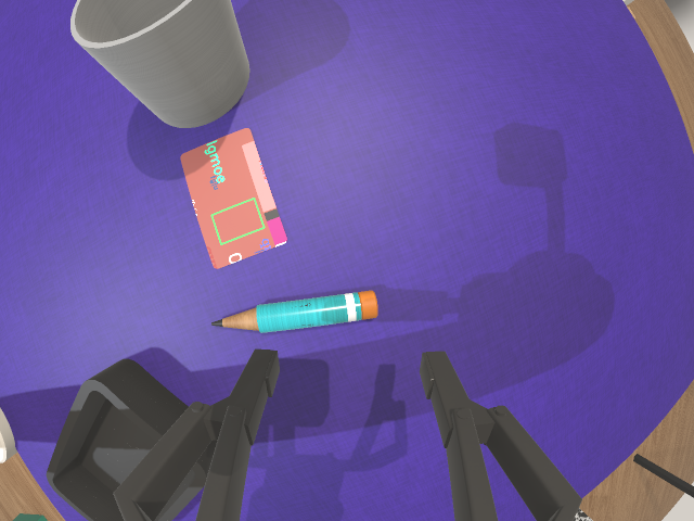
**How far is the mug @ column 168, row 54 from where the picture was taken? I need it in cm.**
~11.6 cm.

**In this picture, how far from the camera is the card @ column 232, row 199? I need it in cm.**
~20.6 cm.

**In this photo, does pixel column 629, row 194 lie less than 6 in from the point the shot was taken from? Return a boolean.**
False

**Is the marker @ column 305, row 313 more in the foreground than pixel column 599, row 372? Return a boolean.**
True

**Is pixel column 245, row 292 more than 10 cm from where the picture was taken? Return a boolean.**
True

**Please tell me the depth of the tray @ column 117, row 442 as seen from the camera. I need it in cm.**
~19.6 cm.

